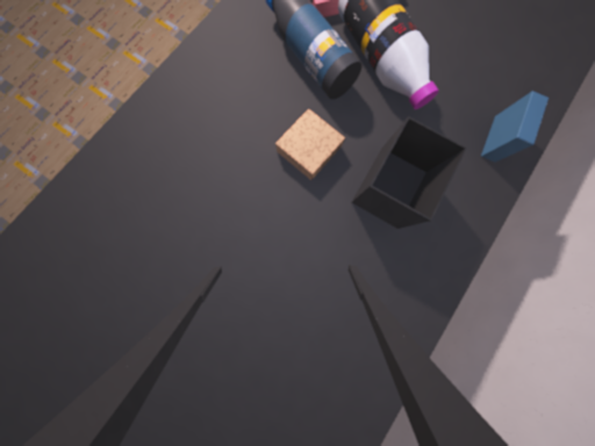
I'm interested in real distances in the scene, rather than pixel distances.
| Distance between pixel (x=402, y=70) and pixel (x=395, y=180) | 13.2 centimetres |
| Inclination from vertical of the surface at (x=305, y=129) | 90 degrees |
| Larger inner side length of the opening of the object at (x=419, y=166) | 8.6 centimetres |
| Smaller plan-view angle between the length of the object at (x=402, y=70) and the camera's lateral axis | 63 degrees |
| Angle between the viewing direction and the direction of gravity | 9 degrees |
